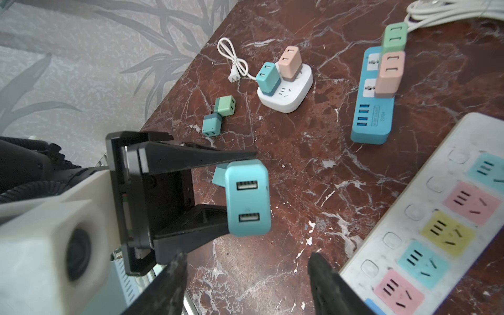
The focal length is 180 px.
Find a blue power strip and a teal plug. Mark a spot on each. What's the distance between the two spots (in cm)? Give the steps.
Blue power strip: pixel (371, 126), depth ≈ 27.0 cm
Teal plug: pixel (247, 183), depth ≈ 10.6 cm
Gap in the image plane ≈ 20.1 cm
Depth gap = 27.0 − 10.6 = 16.4 cm
Straight-line distance = √(gap in the image plane² + depth gap²) = √(20.1² + 16.4²) = 25.9 cm
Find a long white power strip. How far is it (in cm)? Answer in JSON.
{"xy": [443, 220], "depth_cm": 20.4}
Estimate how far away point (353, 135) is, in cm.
28.8
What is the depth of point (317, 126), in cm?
34.0
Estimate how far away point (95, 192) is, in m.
0.109
